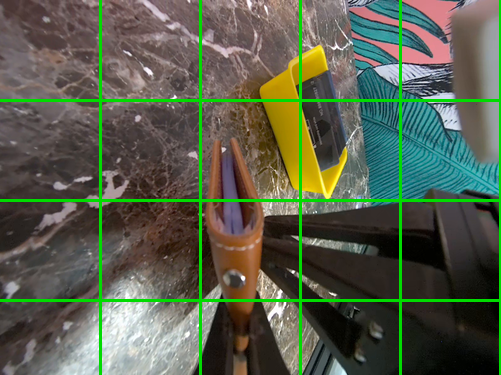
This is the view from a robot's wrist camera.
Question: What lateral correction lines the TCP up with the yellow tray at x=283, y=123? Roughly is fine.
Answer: right by 2 in

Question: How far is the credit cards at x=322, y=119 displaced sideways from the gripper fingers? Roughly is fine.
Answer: right by 3 in

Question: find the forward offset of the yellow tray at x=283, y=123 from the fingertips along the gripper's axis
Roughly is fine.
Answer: 6 in

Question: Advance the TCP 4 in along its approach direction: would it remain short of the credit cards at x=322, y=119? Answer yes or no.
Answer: yes

